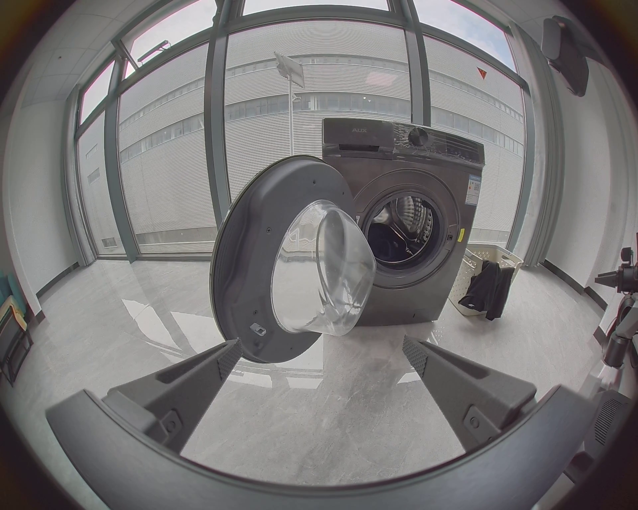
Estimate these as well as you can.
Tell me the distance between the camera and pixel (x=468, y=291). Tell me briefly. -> Judging by eye, pixel (x=468, y=291) is 0.680 metres from the camera.
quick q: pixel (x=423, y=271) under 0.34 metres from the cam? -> No
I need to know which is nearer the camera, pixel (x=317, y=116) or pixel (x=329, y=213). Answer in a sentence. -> Measured from the camera, the closer of pixel (x=317, y=116) and pixel (x=329, y=213) is pixel (x=329, y=213).
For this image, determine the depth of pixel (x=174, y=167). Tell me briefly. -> Pixel (x=174, y=167) is at a depth of 1.102 metres.
